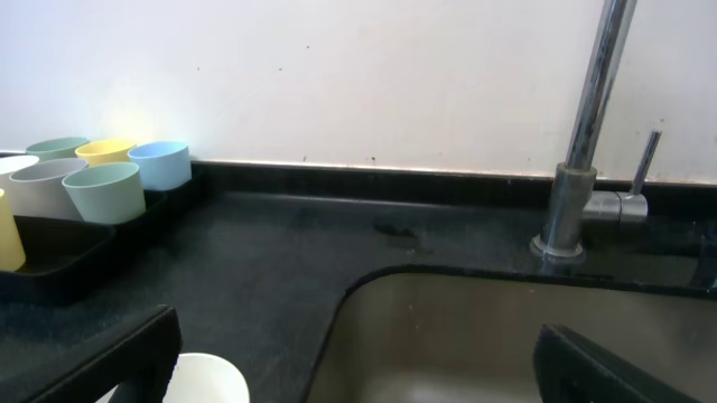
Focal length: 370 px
[request] If I'm looking through this camera, how far away is point (427,376), in cm?
[reply] The camera is 27.7 cm from point (427,376).
[request] If I'm looking through this camera, how far away is point (296,357), in cm?
[reply] The camera is 29.4 cm from point (296,357).
[request] If I'm looking through this camera, how far away is point (62,311), in cm?
[reply] The camera is 34.8 cm from point (62,311).
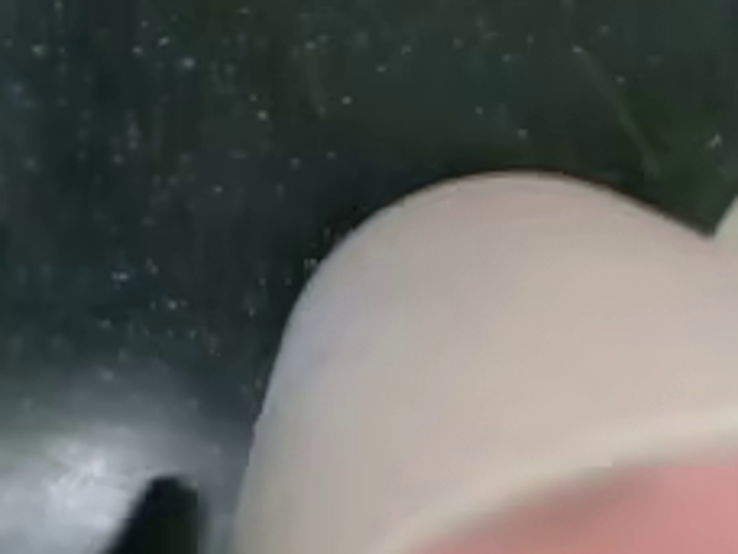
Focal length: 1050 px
[request] If I'm looking through this camera, how far away is point (477,95), in cm?
[reply] The camera is 15.8 cm from point (477,95).
[request] If I'm looking through this camera, how far away is point (98,147), in cm?
[reply] The camera is 14.0 cm from point (98,147).
[request] If I'm looking through this camera, how far away is point (147,477), in cm?
[reply] The camera is 15.3 cm from point (147,477).
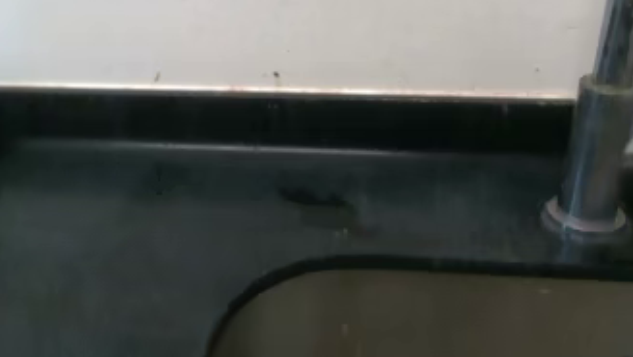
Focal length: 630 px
[request] If I'm looking through this camera, how far away is point (475,95), in cm?
[reply] The camera is 50.0 cm from point (475,95).
[request] If I'm looking through this camera, how far away is point (560,203), in cm?
[reply] The camera is 42.8 cm from point (560,203).
[request] If I'm looking through this camera, how far away is point (537,190), in cm?
[reply] The camera is 46.3 cm from point (537,190).
